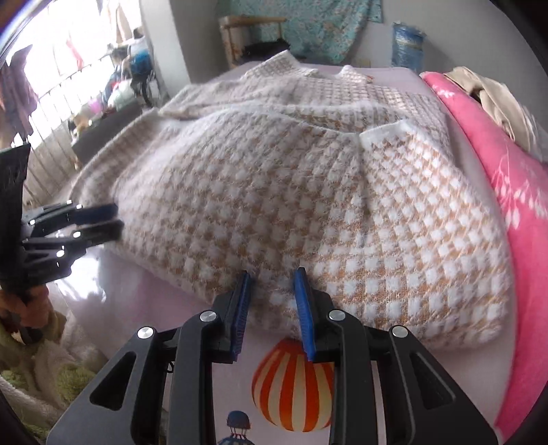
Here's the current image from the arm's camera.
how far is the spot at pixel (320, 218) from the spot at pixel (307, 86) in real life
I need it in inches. 9.2 inches
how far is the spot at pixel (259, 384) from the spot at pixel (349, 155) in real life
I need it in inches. 7.1 inches
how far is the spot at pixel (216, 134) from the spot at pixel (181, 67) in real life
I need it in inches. 62.1 inches
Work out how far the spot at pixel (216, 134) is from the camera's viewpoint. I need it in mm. 168 millimeters
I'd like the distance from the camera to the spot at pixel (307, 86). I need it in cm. 25.4 centimeters
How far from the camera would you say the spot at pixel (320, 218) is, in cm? 13.3 centimeters
